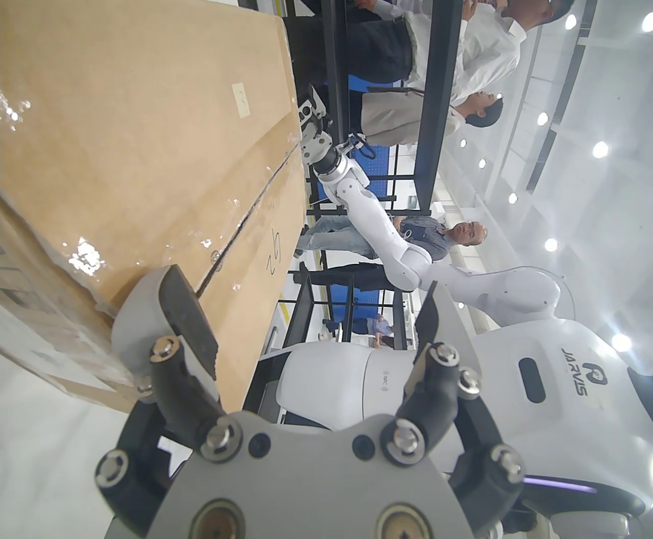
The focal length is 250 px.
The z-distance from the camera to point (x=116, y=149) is 0.080 m.
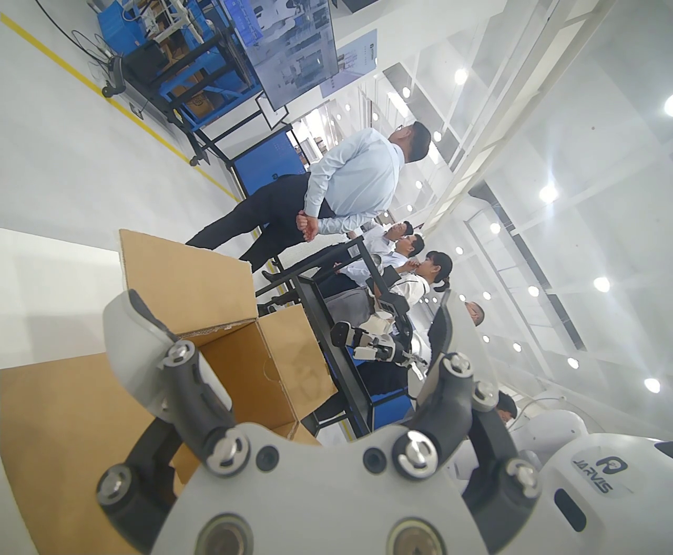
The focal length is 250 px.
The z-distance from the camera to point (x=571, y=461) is 0.320 m.
